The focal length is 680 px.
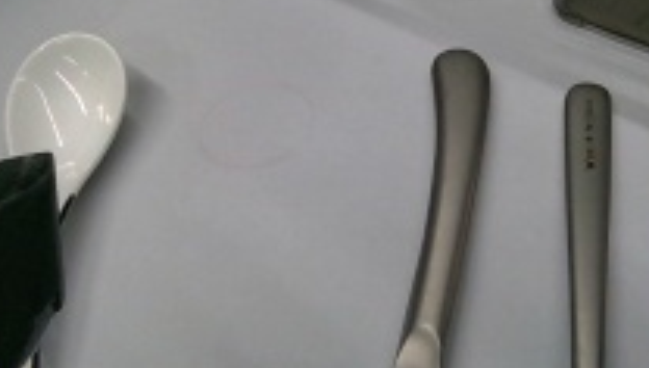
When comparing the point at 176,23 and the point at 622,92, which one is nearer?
the point at 622,92

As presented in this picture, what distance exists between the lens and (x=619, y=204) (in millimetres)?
180

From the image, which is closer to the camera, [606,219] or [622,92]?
[606,219]

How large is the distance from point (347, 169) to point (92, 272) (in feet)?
0.258

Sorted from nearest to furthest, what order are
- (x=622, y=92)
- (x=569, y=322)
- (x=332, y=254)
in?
(x=569, y=322), (x=332, y=254), (x=622, y=92)

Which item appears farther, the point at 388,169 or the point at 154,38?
the point at 154,38

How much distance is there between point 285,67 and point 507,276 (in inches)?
4.36

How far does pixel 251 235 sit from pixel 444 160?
0.059 meters

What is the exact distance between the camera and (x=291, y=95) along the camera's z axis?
0.229 meters

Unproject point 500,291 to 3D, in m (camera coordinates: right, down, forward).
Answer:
(0.043, 0.026, 0.170)

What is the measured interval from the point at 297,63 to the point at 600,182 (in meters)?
0.109

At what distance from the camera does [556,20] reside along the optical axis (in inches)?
9.18

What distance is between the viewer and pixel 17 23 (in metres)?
0.289

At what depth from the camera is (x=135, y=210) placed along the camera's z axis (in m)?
0.206

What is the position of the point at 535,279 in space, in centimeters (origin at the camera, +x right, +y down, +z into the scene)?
(5.2, 2.3, 17.0)

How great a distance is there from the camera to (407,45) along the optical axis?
0.237 metres

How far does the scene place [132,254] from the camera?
0.640 feet

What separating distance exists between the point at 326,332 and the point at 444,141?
0.067 meters

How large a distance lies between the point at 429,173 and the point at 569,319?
0.185 ft

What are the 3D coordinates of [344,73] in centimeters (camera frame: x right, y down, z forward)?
(0.7, -3.8, 23.2)

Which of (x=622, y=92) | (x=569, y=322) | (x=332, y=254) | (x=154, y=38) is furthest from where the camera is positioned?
(x=154, y=38)

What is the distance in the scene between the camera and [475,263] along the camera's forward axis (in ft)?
0.577

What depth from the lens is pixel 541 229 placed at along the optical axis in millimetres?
179
